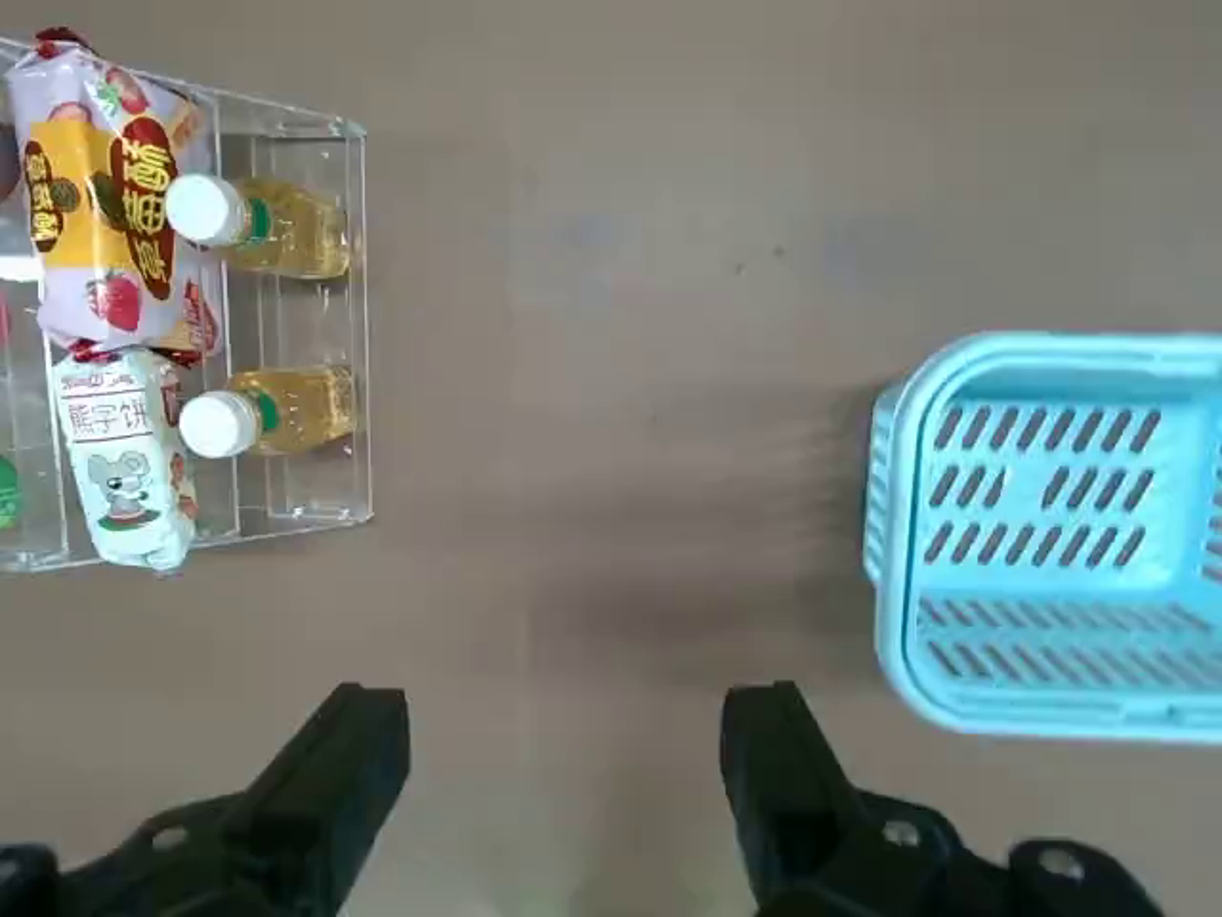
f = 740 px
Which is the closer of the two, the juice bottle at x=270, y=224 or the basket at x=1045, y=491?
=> juice bottle
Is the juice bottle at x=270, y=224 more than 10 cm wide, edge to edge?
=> No.
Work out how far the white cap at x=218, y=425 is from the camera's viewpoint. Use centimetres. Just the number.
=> 44.9
